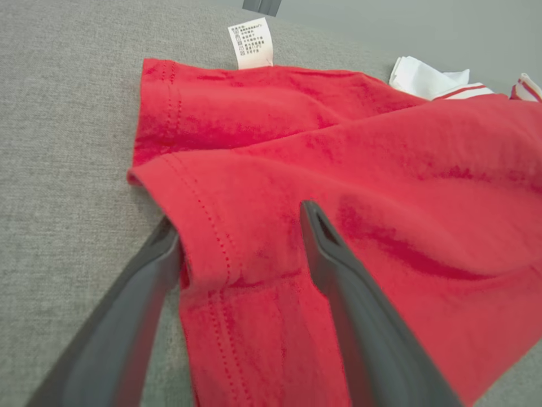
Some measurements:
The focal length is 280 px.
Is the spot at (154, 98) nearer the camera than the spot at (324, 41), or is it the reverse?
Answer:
the spot at (154, 98)
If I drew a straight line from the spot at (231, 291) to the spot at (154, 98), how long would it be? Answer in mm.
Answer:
97 millimetres
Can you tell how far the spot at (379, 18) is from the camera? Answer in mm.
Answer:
615 millimetres
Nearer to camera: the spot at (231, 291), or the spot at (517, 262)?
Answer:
the spot at (231, 291)
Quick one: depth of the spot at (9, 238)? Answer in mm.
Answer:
95 millimetres
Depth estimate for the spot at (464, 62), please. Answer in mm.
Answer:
761 millimetres
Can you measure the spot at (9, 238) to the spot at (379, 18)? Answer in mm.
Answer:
754 millimetres
